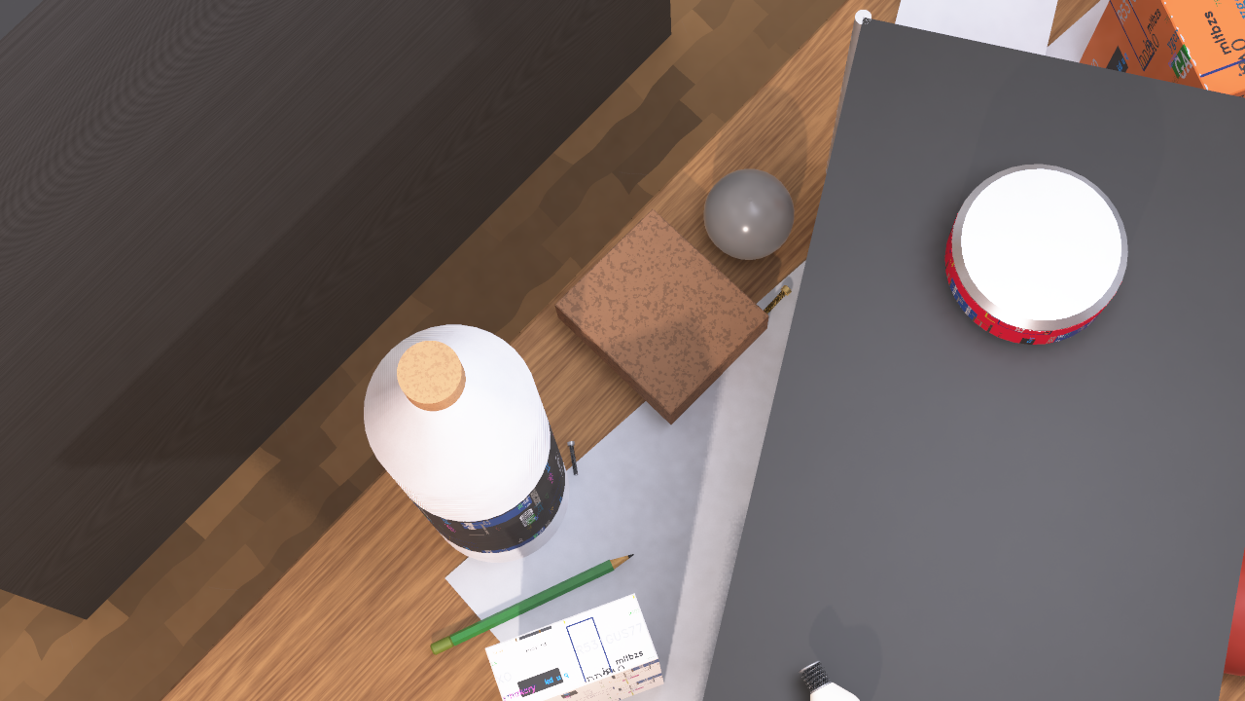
[request] What distance is the box at pixel column 580, row 657 from the camera at? Give it in cm.
[reply] Roughly 97.3 centimetres.
[request] From the spot at pixel column 557, row 584, how far is the box at pixel column 580, row 657? Give it in cm.
[reply] Roughly 17.7 centimetres.
[request] Camera-wise, the bottle at pixel column 469, row 441 or the pencil at pixel column 527, row 605, which is closer?
[reply] The bottle.
[request] How far is the can at pixel column 1036, row 254 from where the picture was taken? Give it in cm.
[reply] Roughly 91.2 centimetres.
[request] please estimate depth for the spot at pixel column 557, row 584
Give it in cm.
[reply] Roughly 114.8 centimetres.
[request] I need the depth offset of the spot at pixel column 73, row 420 relative to the spot at pixel column 1043, row 150, please. Give it in cm.
[reply] Roughly 55.0 centimetres.
